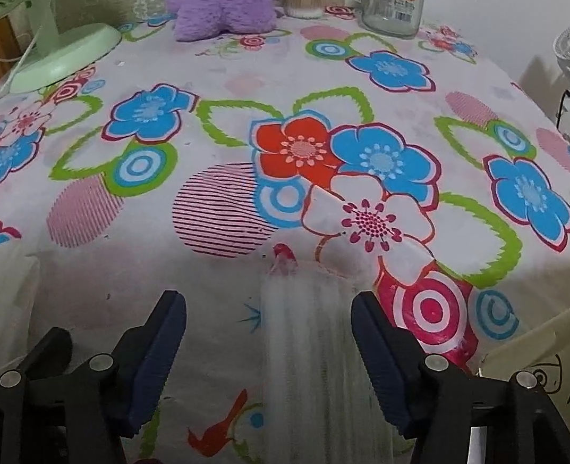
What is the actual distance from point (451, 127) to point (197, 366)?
23.2cm

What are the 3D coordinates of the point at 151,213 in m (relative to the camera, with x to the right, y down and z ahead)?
(-0.072, -0.009, 0.167)

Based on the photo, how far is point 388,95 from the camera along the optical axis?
24.2 centimetres

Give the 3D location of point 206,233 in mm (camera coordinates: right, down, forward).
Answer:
(-39, 1, 160)

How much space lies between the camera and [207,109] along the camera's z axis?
8.85 inches

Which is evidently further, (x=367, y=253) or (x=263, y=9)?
(x=263, y=9)

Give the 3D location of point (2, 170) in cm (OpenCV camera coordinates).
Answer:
(-23.3, -4.7, 19.2)

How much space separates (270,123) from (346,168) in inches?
2.51

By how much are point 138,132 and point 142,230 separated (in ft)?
0.305

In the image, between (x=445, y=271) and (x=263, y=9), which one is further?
(x=263, y=9)

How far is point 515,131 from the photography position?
22.5 centimetres

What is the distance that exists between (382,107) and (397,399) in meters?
0.215

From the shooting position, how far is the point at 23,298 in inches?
4.02

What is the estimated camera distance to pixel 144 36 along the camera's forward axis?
13.49 inches

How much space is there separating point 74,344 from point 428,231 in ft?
0.602

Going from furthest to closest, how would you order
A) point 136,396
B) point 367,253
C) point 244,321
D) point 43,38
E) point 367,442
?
point 43,38, point 367,253, point 244,321, point 367,442, point 136,396

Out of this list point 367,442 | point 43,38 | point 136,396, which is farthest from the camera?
point 43,38

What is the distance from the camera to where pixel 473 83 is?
273 millimetres

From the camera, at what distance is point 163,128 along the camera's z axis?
0.699ft

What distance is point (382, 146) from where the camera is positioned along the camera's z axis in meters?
0.201

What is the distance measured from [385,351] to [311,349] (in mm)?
50

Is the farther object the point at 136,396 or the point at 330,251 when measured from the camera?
the point at 330,251

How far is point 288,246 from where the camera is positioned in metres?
0.156
